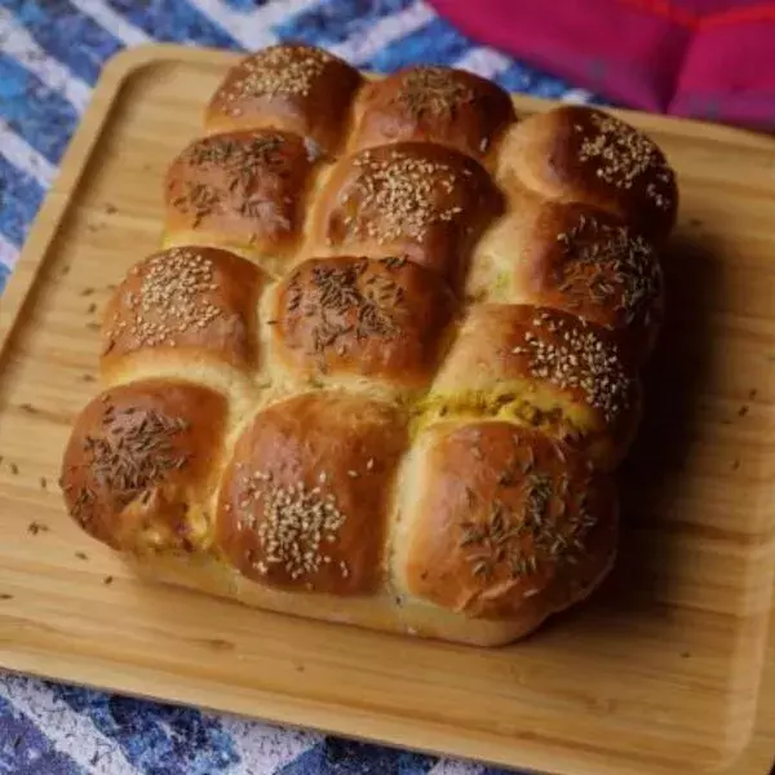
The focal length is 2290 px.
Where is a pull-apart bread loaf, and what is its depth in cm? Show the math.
Pixel: (382, 350)
Edges: (171, 578), (605, 113)
Size in the image = √((605 − 171)² + (578 − 113)²) = 636 px
True size ≈ 23.0 cm
Depth = focal length × true size / size in the image = 2290 × 23.0 / 636 = 82.8 cm
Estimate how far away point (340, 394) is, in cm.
81.7
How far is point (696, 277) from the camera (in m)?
0.937
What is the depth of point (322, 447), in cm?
80.0
